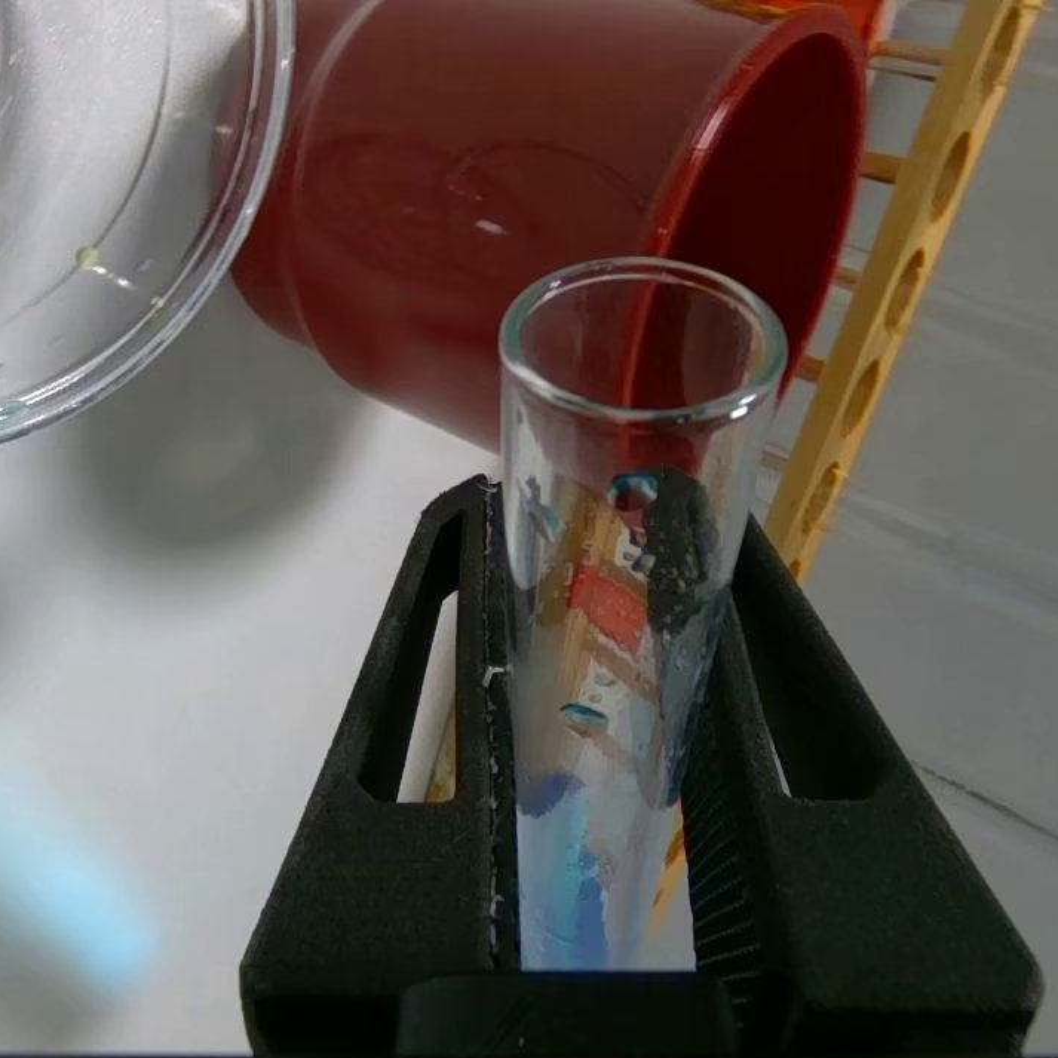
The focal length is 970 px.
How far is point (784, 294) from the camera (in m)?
0.18
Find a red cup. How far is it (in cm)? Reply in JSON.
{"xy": [530, 135], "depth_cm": 12.8}
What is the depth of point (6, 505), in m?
0.16
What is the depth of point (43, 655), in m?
0.18
